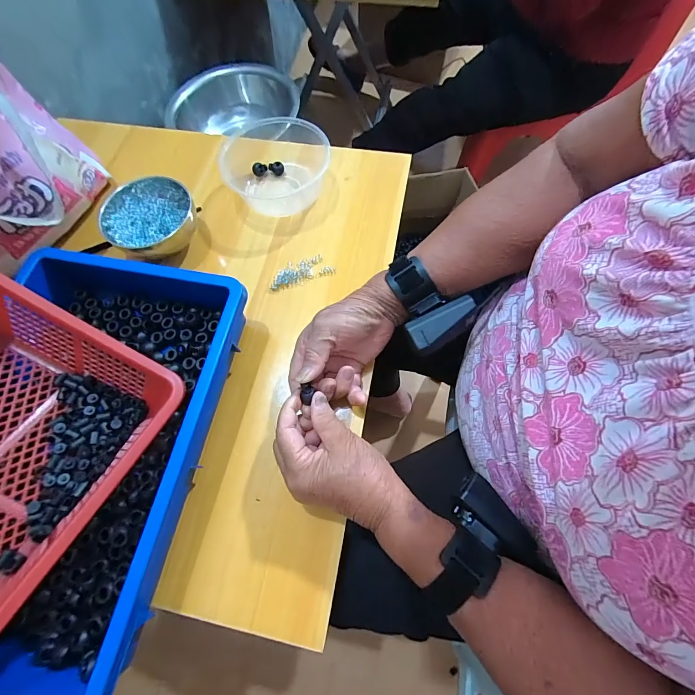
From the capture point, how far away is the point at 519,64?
0.720 m

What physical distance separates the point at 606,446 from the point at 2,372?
505 mm

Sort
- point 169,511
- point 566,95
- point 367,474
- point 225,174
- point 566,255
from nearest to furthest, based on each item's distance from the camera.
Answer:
1. point 566,255
2. point 367,474
3. point 169,511
4. point 225,174
5. point 566,95

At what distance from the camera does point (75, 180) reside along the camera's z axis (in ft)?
1.421

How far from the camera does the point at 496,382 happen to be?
0.977 feet

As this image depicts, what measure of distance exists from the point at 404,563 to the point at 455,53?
158.5cm

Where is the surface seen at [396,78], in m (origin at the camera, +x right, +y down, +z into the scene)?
(0.187, -1.020, 1.280)

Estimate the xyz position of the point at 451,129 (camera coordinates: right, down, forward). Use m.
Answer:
(0.269, -0.562, 0.871)

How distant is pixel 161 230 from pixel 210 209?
7.5cm

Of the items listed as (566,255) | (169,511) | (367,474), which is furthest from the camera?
(169,511)

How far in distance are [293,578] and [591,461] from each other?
266mm

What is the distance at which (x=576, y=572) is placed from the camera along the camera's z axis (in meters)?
0.198

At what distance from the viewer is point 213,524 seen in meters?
0.329

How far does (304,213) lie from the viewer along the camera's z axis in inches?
18.07

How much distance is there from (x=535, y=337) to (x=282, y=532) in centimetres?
28.7

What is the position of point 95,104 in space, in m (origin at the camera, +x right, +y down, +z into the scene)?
(-0.472, -0.456, 0.633)

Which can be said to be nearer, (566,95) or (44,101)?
(44,101)

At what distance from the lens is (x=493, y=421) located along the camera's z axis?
30.0cm

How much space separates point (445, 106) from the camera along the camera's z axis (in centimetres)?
82.2

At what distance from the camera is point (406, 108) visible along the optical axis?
852 mm

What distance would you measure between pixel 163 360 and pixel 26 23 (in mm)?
604

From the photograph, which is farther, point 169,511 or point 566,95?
point 566,95

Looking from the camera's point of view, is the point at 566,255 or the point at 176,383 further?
the point at 176,383
